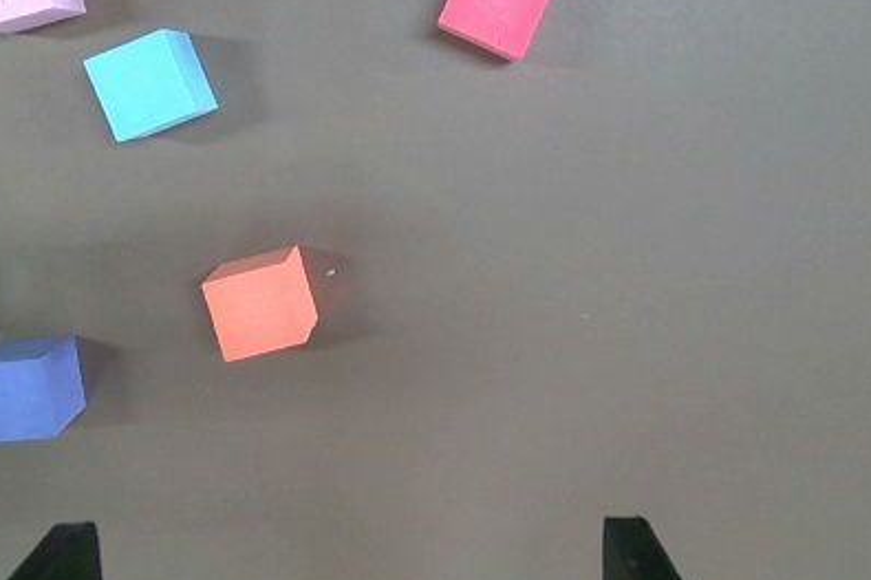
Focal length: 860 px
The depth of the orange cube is 593 mm.
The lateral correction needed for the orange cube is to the left.
